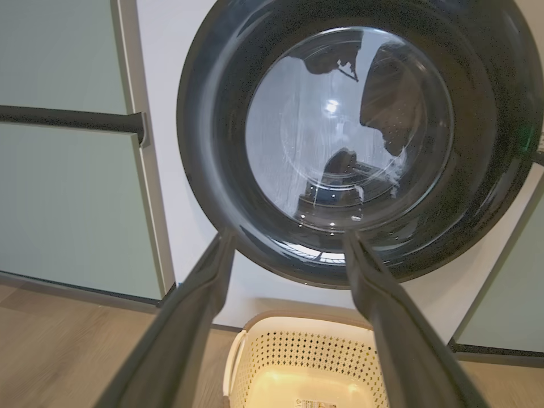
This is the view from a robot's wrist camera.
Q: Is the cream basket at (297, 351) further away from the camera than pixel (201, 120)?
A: yes
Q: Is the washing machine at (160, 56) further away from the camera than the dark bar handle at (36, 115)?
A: no
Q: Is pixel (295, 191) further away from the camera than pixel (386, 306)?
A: yes
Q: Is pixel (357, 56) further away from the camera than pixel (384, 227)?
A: no
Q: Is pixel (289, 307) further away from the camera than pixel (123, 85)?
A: yes
